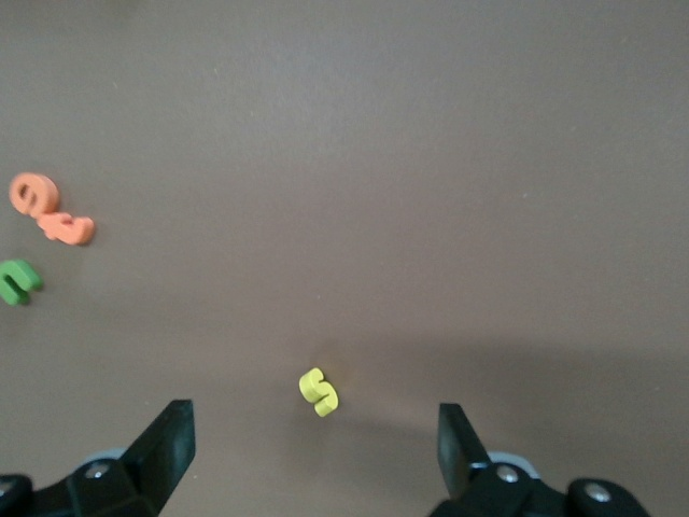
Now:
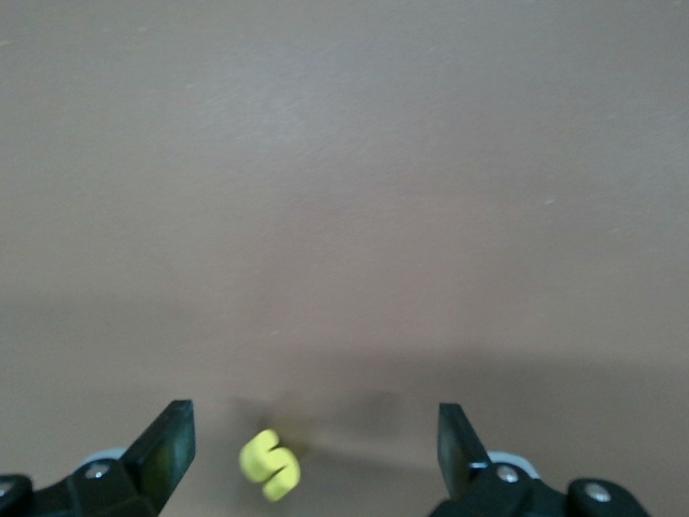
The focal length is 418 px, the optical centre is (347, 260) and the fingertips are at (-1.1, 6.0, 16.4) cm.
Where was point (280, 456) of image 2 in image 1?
[325, 387]
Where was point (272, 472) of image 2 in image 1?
[321, 396]
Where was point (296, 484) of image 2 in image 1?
[336, 407]
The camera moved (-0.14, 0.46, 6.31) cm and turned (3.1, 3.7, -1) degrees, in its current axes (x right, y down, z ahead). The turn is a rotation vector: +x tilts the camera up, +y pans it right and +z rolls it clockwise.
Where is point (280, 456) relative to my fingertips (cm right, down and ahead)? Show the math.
Match in image 1: (325, 387)
Lens distortion: small
Corrected for the turn = (325, 387) rotated by (-3.1, -3.7, 1) degrees = (295, 412)
Shift in y = 412 - 456 = -44 px
Pixels from centre = 412 - 260 = 152 px
Depth = (focal length · move down - pixels from centre · move ahead) / shift = (418 · 0.46 - 152 · 6.31) / (-44) = (192.28 - 959.12) / (-44) = -766.84 / (-44) = 17.4 cm
Right of the camera = (x - centre x) · depth / focal length = (280 - 347) · 17.4 / 418 = -2.8 cm
Down from the camera = (y - centre y) · depth / focal length = (456 - 260) · 17.4 / 418 = 8.2 cm
Offset = (right, down, depth) - fingertips = (-2.8, 8.2, 17.4) - (-1.1, 6.0, 16.4) = (-1.7, 2.2, 1.0) cm
Between the fingers? no
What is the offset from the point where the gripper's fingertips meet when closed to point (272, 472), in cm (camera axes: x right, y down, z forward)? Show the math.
Match in image 1: (321, 396)
Lens distortion: small
Corrected for the turn = (321, 396) rotated by (-3.1, -3.7, 1) degrees = (290, 422)
Shift in y = 422 - 472 = -50 px
Pixels from centre = 422 - 260 = 162 px
Depth = (focal length · move down - pixels from centre · move ahead) / shift = (418 · 0.46 - 162 · 6.31) / (-50) = (192.28 - 1022.22) / (-50) = -829.94 / (-50) = 16.6 cm
Right of the camera = (x - centre x) · depth / focal length = (272 - 347) · 16.6 / 418 = -3.0 cm
Down from the camera = (y - centre y) · depth / focal length = (472 - 260) · 16.6 / 418 = 8.4 cm
Offset = (right, down, depth) - fingertips = (-3.0, 8.4, 16.6) - (-1.1, 6.0, 16.4) = (-1.9, 2.4, 0.2) cm
Between the fingers? no
